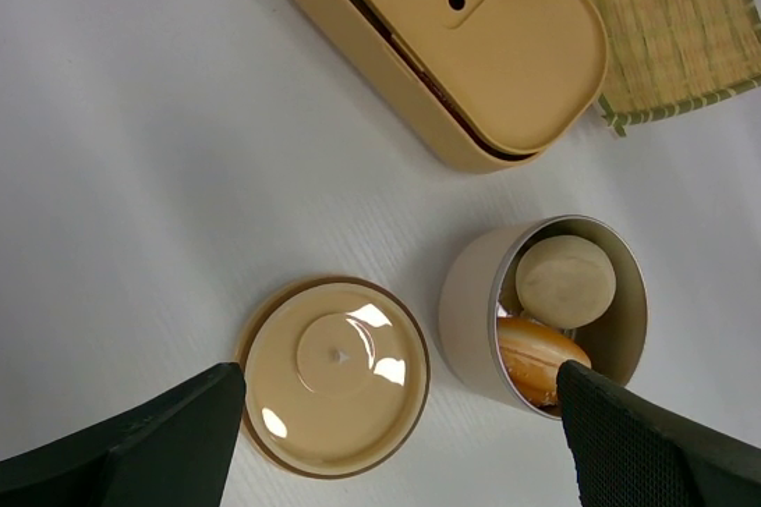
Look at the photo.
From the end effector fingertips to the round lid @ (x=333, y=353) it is 0.155 meters.
